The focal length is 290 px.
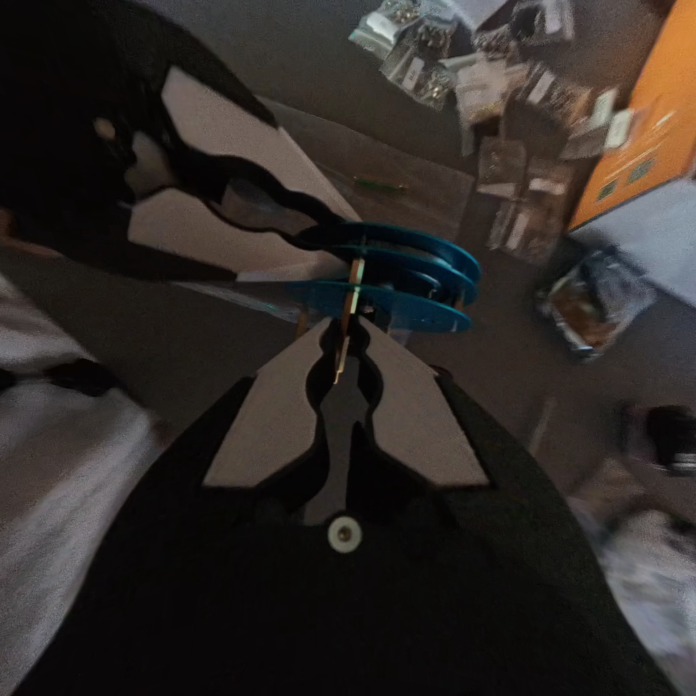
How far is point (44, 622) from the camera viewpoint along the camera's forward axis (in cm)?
14.4

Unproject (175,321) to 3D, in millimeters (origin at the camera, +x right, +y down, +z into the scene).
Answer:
(-145, -22, 245)

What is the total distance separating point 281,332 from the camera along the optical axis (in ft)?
0.817

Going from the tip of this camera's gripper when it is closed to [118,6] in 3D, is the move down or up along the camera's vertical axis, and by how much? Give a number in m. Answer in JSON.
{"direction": "up", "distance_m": 0.100}

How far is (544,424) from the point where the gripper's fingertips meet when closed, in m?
0.218

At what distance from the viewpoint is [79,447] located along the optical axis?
0.631ft

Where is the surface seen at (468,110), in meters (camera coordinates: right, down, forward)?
(0.103, -0.204, 0.251)

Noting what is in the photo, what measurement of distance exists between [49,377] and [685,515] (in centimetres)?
51.8

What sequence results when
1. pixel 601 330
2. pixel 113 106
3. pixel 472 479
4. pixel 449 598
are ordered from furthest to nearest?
pixel 601 330, pixel 113 106, pixel 472 479, pixel 449 598

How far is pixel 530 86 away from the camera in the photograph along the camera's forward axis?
0.261 metres

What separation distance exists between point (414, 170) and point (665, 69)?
0.683 feet

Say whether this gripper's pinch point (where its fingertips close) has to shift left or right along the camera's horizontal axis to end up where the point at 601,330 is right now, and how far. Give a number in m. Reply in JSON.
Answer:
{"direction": "right", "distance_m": 0.211}

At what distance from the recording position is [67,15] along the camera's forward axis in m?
0.093

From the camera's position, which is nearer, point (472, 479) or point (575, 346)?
point (472, 479)

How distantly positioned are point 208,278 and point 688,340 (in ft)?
1.287

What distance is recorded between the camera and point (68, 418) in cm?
19.9

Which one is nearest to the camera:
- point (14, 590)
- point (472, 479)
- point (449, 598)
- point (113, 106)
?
point (449, 598)

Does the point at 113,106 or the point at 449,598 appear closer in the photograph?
the point at 449,598

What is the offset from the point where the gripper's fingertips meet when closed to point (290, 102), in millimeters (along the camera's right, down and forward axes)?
(-48, -196, 98)

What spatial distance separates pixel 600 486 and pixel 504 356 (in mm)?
137

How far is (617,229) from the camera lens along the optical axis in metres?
0.230

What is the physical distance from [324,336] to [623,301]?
0.263 meters

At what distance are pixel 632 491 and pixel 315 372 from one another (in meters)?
0.320

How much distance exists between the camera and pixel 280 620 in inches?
1.65

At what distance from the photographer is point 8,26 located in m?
0.088

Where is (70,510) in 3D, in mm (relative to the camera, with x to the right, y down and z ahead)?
(-163, 95, 171)

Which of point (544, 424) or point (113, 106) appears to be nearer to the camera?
point (113, 106)
